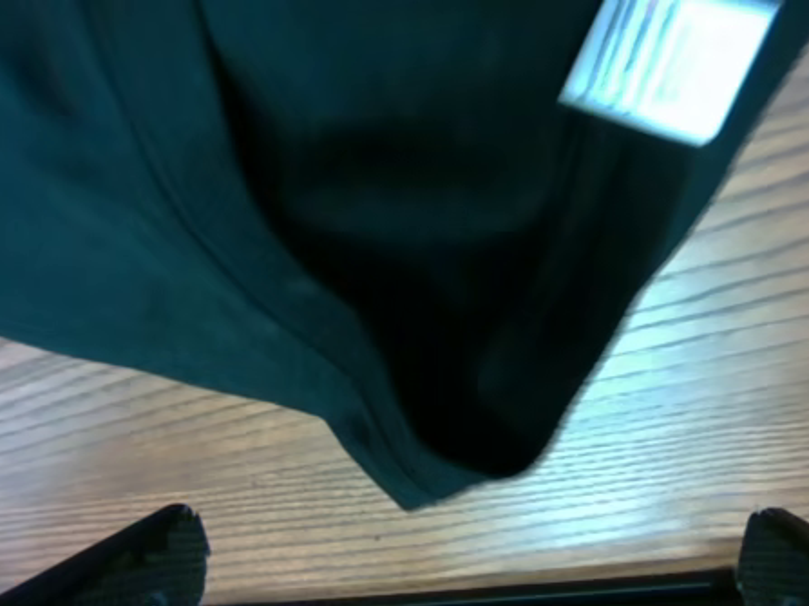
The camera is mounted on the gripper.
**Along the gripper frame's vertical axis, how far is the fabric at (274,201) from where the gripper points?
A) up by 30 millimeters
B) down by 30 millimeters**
A)

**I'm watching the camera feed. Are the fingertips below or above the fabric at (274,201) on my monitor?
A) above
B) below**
B)

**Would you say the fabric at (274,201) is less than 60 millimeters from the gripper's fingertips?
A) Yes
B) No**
B)

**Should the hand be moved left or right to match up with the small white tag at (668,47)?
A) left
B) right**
B)

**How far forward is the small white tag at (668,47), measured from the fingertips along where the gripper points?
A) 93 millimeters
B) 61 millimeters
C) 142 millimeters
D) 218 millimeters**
A)

